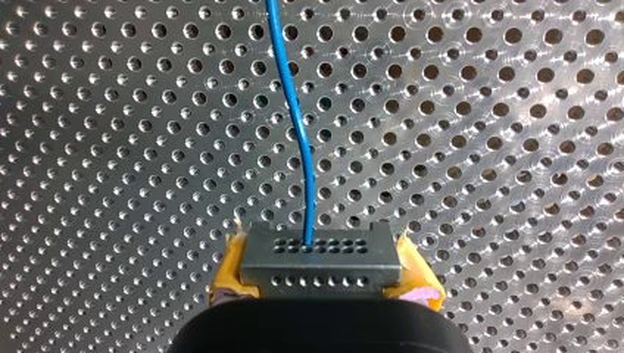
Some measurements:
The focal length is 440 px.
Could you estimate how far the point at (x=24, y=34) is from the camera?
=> 11.1 inches
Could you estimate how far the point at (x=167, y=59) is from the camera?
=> 10.9 inches
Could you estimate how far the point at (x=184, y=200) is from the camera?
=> 12.4 inches
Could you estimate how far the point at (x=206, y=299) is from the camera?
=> 13.9 inches
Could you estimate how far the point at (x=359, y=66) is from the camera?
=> 10.2 inches
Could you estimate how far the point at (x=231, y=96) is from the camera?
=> 11.2 inches
